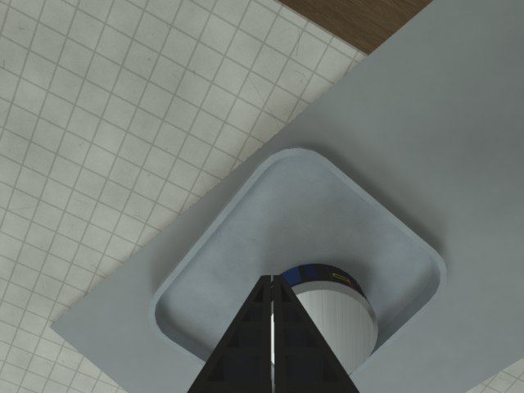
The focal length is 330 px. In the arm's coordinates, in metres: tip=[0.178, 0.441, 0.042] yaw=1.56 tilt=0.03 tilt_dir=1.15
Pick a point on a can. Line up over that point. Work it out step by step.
Can: at (334, 311)
Going straight down, the gripper lands at: (265, 188)
Gap right in the picture ~ 0.046 m
Gap up in the picture ~ -0.080 m
Picture right, in the arm's axes = (cos(yaw), sin(yaw)) = (cos(1.56), sin(1.56)) = (0.011, 1.000)
Picture up, in the arm's axes = (-sin(yaw), cos(yaw)) = (-1.000, 0.011)
Move = gap right * picture right + gap up * picture up = 0.046 * (0.011, 1.000) + (-0.080) * (-1.000, 0.011) = (0.081, 0.045) m
New position = tip + move = (0.178, 0.441) + (0.081, 0.045) = (0.259, 0.486) m
Length of the move = sqrt(0.081**2 + 0.045**2) = 0.093 m
Lined up already (within 0.02 m)? 0.093 >= 0.02, so no
